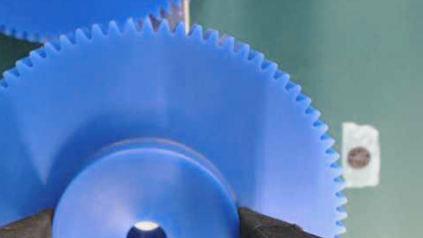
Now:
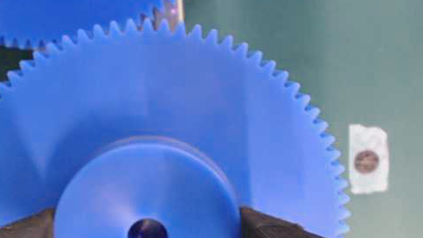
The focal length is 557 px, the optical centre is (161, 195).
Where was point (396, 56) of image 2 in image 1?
[388, 59]
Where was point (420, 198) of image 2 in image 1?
[410, 194]
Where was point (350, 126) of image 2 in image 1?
[344, 124]
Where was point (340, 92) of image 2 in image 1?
[335, 91]
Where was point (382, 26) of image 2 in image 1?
[375, 31]
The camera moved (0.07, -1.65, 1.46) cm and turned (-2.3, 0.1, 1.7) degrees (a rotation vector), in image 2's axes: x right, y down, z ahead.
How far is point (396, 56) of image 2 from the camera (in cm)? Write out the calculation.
Same point in image 1: (388, 59)
Lens distortion: small
Corrected for the turn = (388, 59) rotated by (2.3, -0.1, -1.7) degrees = (385, 28)
Shift in y = 28 - 56 = -28 px
Pixels from centre = 28 - 195 = -167 px
Depth = (focal length * move down - pixels from centre * move ahead) / shift = (557 * (-1.65) - (-167) * 1.46) / (-28) = (-919.05 - (-243.82)) / (-28) = -675.23 / (-28) = 24.1 cm
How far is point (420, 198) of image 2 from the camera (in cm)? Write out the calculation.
Same point in image 1: (410, 194)
Lens distortion: small
Corrected for the turn = (410, 194) rotated by (2.3, -0.1, -1.7) degrees = (409, 164)
Shift in y = 164 - 198 = -34 px
Pixels from centre = 164 - 195 = -31 px
Depth = (focal length * move down - pixels from centre * move ahead) / shift = (557 * (-1.65) - (-31) * 1.46) / (-34) = (-919.05 - (-45.26)) / (-34) = -873.79 / (-34) = 25.7 cm
